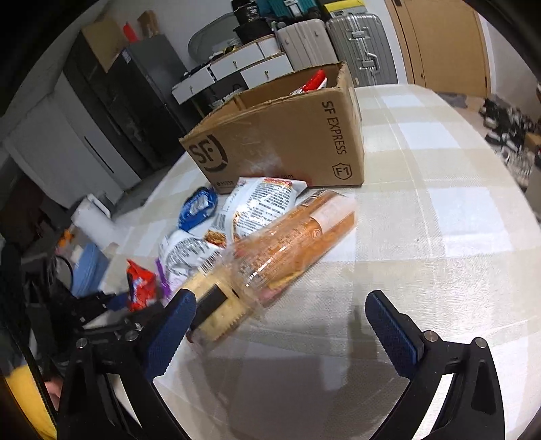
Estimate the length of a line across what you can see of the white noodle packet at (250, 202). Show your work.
Physical size ≈ 9.3 cm
Endpoints: (208, 230), (288, 179)
Size in the image = √((288 − 208)² + (230 − 179)²) = 95 px
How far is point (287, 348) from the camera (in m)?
0.129
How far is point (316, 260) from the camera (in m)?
0.156
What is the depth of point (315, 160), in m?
0.186
